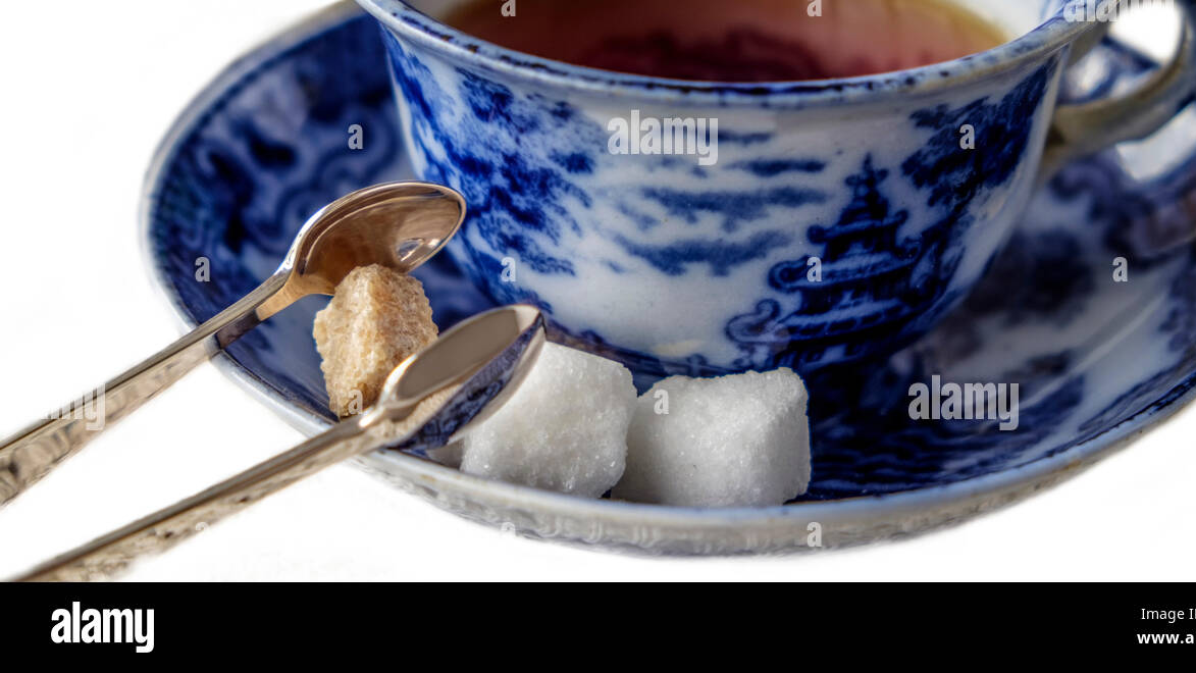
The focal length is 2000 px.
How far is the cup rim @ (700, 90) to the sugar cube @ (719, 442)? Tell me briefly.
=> Approximately 39 mm.
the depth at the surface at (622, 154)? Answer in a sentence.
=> The camera is 201 mm from the surface at (622, 154).
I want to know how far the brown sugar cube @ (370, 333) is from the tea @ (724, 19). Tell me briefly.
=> About 85 mm, straight-line.
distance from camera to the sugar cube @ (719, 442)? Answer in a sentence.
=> I'd say 207 mm.
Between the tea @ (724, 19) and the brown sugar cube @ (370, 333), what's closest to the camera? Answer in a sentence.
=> The brown sugar cube is closest.
